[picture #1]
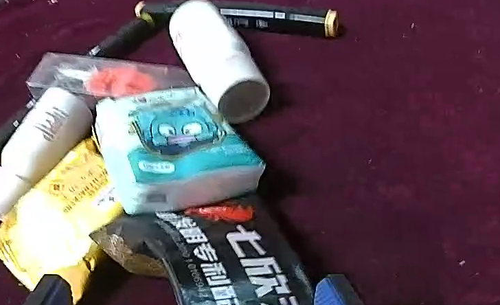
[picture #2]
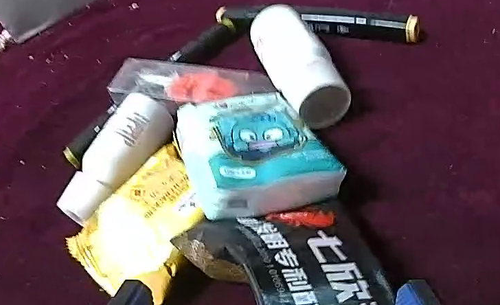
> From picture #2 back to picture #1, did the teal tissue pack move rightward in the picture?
No
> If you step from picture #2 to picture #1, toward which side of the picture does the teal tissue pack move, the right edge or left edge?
Left edge
